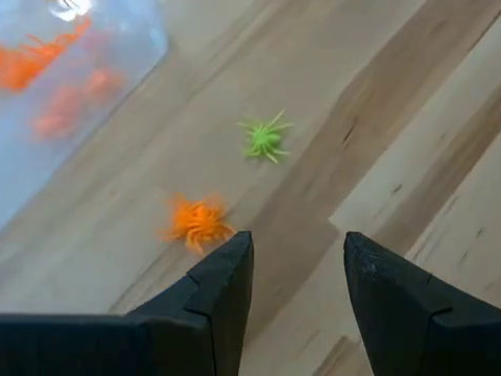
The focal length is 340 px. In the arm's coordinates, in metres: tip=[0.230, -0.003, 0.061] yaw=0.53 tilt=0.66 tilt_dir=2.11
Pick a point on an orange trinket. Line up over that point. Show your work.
Orange trinket: at (195, 221)
Where the gripper would land: (291, 269)
Offset right in the picture ~ -0.053 m
Offset up in the picture ~ 0.026 m
Picture right, in the arm's axes = (cos(yaw), sin(yaw)) = (cos(0.53), sin(0.53)) = (0.863, 0.506)
Picture up, in the arm's axes = (-sin(yaw), cos(yaw)) = (-0.506, 0.863)
Move = offset right * picture right + offset up * picture up = -0.053 * (0.863, 0.506) + 0.026 * (-0.506, 0.863) = (-0.059, -0.004) m
Target = tip + move = (0.230, -0.003) + (-0.059, -0.004) = (0.171, -0.007) m
Distance to move = sqrt((-0.059)**2 + (-0.004)**2) = 0.059 m
Lined up before moving (within 0.02 m)? 0.059 >= 0.02, so no
